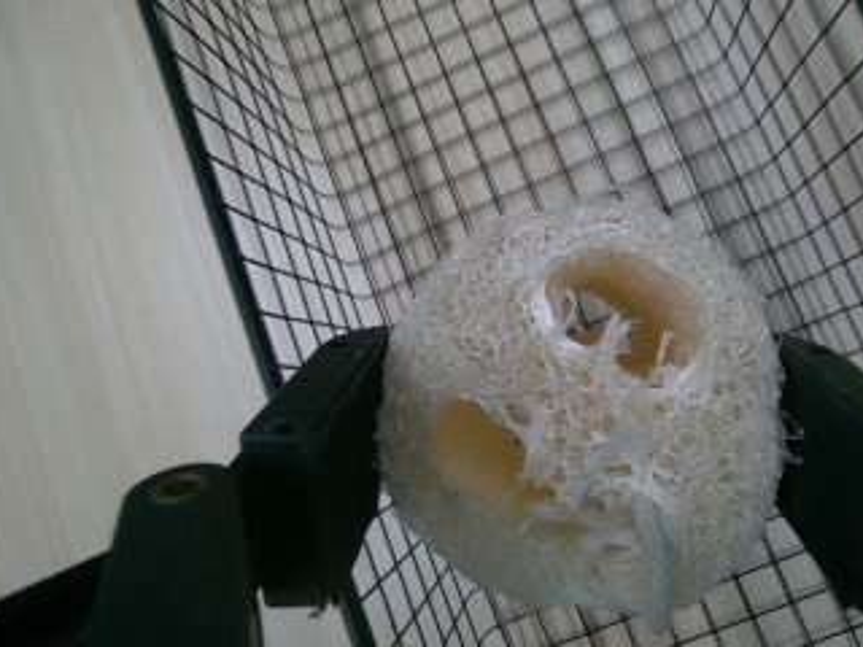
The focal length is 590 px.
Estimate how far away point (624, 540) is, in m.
0.070
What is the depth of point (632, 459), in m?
0.070
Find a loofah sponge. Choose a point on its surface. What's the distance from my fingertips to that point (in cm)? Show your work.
Where the fingertips would meet: pixel (557, 357), depth ≈ 11.2 cm
Loofah sponge: pixel (581, 438), depth ≈ 7.1 cm
Forward = object depth − fingertip depth = 7.1 − 11.2 = -4.1 cm
Right of the fingertips ≈ 0.0 cm
Down from the fingertips ≈ 0.7 cm
Total distance = √(forward² + right² + down²) = √((-4.1)² + 0.0² + 0.7²) = 4.2 cm
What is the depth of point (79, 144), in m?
0.225
